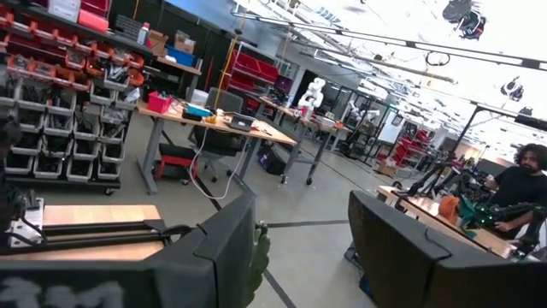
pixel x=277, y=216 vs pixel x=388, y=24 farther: Pixel x=388, y=24
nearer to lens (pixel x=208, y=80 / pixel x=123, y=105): Pixel x=123, y=105
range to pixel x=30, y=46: 1.71 metres
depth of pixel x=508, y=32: 3.59 metres
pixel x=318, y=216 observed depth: 3.42 metres
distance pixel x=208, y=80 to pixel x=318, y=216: 3.27 metres
